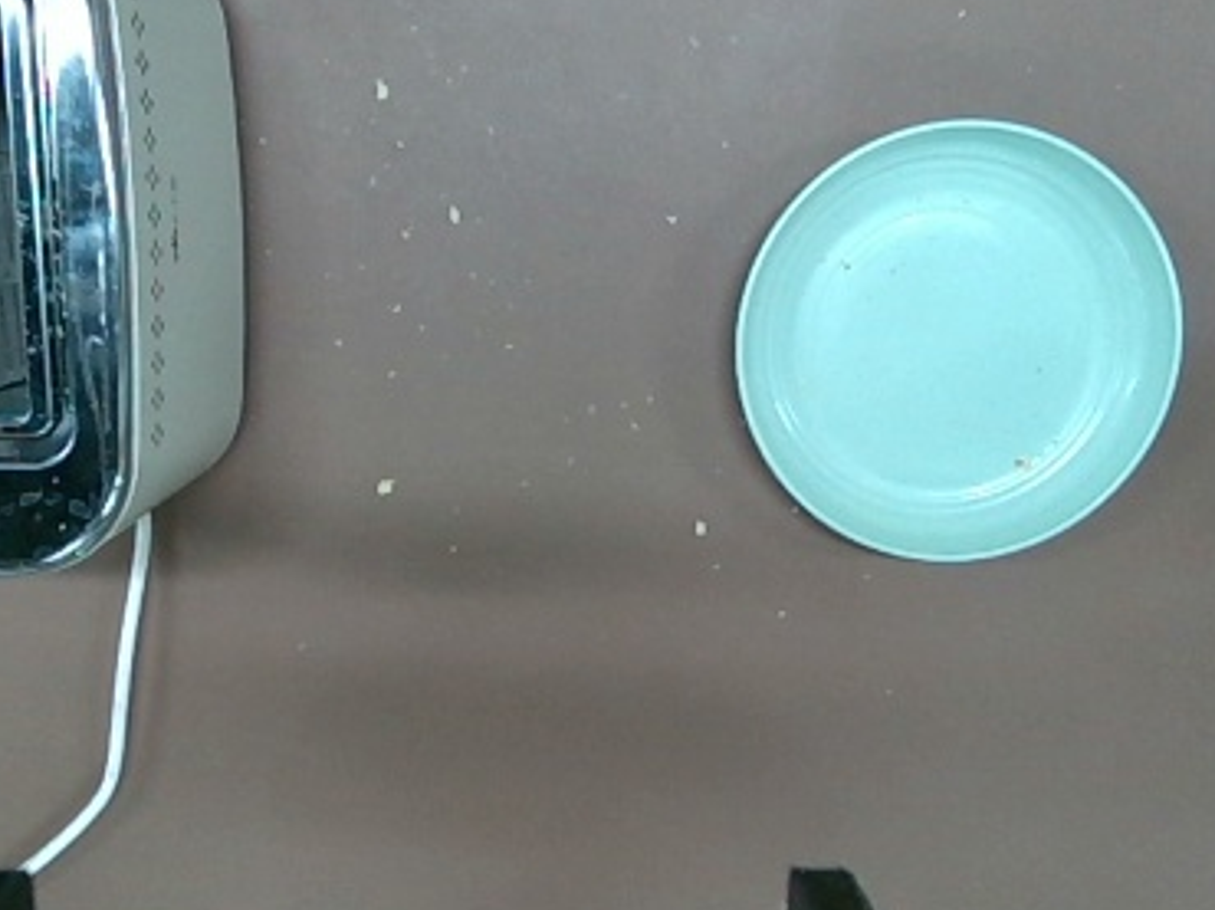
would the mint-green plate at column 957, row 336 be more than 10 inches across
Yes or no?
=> no
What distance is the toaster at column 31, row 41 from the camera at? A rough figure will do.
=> about 16 inches
